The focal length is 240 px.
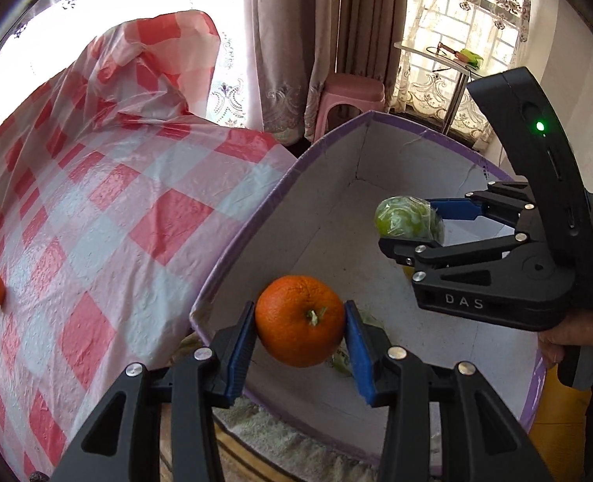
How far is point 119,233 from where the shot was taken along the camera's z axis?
16.1 centimetres

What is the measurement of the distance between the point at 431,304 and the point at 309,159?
158mm

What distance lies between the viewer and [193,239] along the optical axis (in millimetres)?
157

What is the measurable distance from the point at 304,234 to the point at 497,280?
206mm

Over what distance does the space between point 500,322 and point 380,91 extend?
1.11m

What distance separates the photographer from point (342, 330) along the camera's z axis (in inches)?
4.05

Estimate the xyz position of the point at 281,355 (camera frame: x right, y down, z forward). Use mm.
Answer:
(-7, 50, 98)

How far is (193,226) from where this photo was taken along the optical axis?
0.16m

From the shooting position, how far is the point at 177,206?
0.17 m

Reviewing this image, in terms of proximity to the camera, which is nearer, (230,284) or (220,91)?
(230,284)

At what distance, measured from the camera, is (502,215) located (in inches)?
5.07

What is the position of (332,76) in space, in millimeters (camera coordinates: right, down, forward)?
(166, -780, 943)

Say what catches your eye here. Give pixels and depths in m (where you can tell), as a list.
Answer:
- red-and-white checked plastic cloth (106,210): 0.176 m
- pink stool (348,97): 0.887 m
- glass side table (451,63)

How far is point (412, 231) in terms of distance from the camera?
162 mm

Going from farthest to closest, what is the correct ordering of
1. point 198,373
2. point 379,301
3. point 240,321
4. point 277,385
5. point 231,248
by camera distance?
1. point 379,301
2. point 277,385
3. point 231,248
4. point 240,321
5. point 198,373

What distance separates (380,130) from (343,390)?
0.30m

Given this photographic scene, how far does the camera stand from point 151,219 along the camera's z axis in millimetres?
167

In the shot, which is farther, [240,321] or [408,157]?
[408,157]
